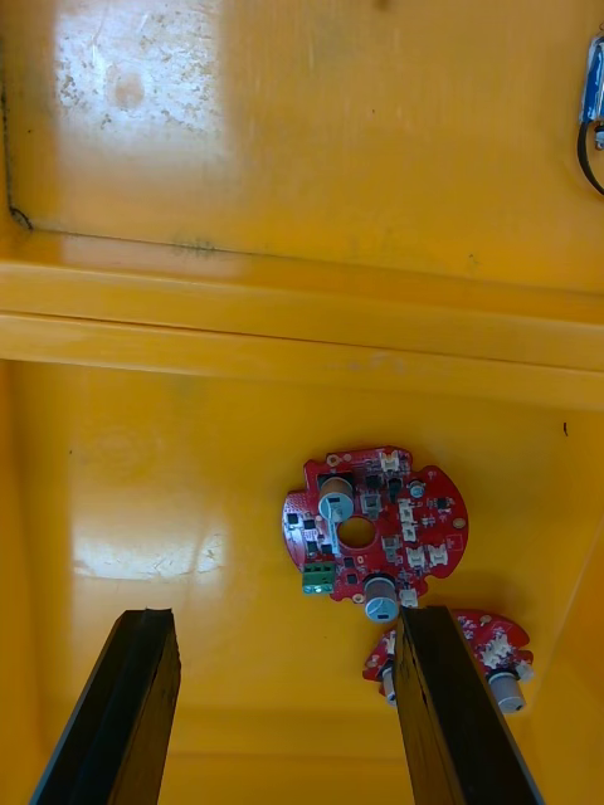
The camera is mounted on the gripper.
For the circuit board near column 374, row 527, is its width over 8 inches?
No.
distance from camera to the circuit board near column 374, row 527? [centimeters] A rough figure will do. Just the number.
25
